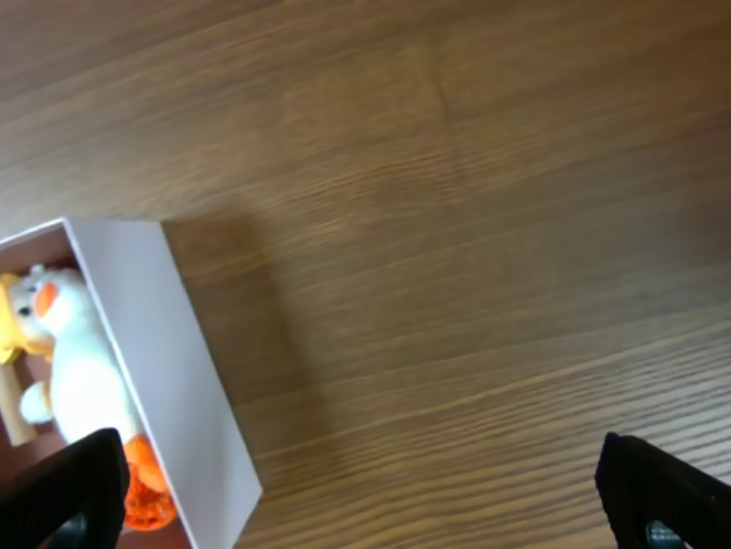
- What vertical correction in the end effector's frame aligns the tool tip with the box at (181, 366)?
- It's 94 millimetres down in the gripper's frame.
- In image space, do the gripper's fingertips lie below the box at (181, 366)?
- Yes.
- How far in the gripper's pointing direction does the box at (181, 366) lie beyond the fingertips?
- Close to 161 millimetres.
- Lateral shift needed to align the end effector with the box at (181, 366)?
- From here, 111 millimetres to the left.
